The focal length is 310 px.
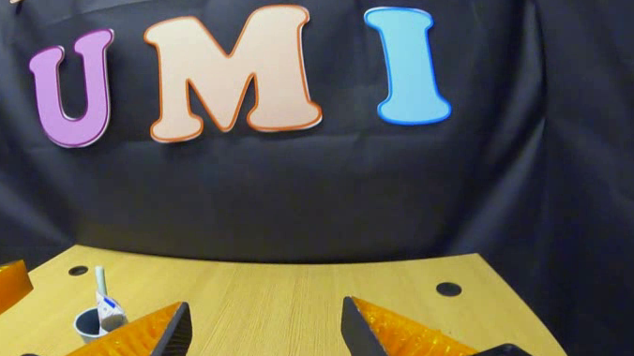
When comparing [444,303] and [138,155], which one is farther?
[138,155]

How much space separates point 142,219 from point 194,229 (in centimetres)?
16.7

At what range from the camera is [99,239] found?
759 mm

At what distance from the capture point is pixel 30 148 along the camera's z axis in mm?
607

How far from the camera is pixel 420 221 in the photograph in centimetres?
77.2

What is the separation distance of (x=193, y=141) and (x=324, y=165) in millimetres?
331

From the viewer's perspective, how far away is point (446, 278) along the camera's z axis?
62.2cm

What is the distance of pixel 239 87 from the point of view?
65.9 cm

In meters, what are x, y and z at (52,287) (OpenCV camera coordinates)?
(-0.606, 0.303, 0.457)

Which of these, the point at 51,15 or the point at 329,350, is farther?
the point at 51,15

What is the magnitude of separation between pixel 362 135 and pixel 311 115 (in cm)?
13.1

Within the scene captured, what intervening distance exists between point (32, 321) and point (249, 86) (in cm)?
78.0

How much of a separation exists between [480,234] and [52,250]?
1.389 metres

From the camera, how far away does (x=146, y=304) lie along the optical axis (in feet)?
1.588

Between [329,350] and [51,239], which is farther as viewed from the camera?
[51,239]

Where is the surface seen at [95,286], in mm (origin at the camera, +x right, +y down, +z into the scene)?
(-495, 290, 508)

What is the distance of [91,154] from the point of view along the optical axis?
2.245 ft

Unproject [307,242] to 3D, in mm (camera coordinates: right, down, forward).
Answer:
(-23, 192, 777)

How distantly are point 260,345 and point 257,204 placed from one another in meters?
0.411

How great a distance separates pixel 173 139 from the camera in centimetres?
68.5

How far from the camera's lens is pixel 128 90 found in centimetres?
65.1

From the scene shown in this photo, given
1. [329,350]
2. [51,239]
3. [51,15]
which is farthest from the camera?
[51,239]

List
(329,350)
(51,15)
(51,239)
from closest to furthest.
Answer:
(329,350) → (51,15) → (51,239)
